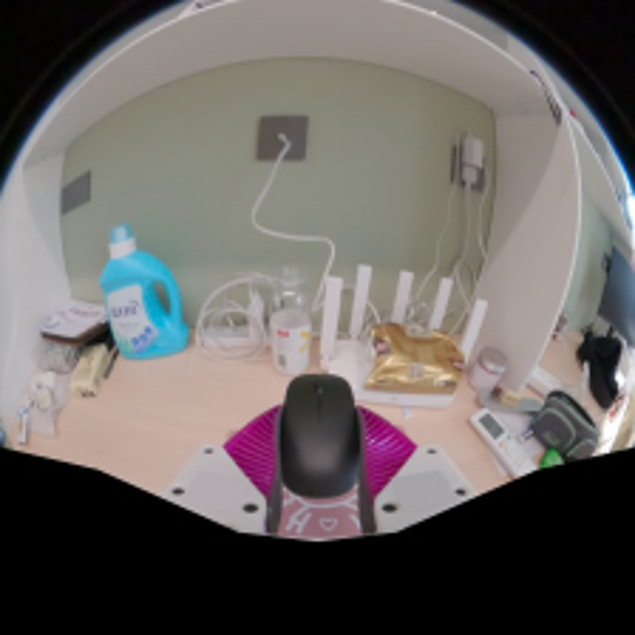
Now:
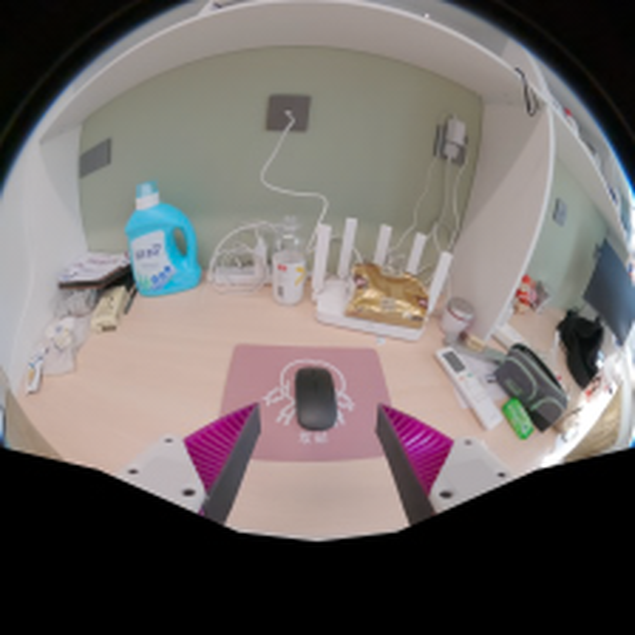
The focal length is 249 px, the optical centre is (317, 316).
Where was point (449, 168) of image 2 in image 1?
[469, 196]
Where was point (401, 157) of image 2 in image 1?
[415, 186]
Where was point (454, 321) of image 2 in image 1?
[486, 376]
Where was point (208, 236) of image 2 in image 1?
[195, 291]
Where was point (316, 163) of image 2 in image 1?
[317, 198]
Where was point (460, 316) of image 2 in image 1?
[492, 369]
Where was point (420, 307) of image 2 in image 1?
[454, 370]
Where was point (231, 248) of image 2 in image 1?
[220, 306]
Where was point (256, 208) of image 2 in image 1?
[249, 257]
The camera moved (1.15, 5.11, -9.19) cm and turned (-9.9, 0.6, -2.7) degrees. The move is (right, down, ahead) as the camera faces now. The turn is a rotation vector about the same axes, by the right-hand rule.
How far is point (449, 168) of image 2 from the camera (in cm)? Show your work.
In image 1: (469, 196)
Lens distortion: too large to triangulate
Depth by eye ≈ 45.3 cm
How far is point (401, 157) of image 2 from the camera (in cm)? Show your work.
In image 1: (415, 186)
Lens distortion: too large to triangulate
Depth by eye ≈ 44.9 cm
